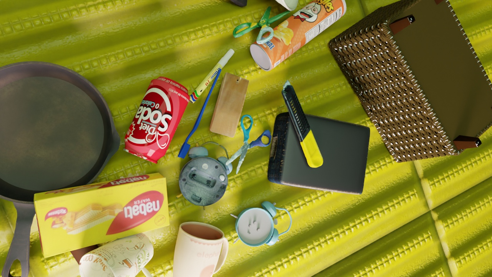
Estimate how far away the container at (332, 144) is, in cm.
71.6
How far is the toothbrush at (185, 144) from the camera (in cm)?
67.2
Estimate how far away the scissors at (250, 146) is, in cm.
68.4
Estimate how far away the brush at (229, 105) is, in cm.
68.0
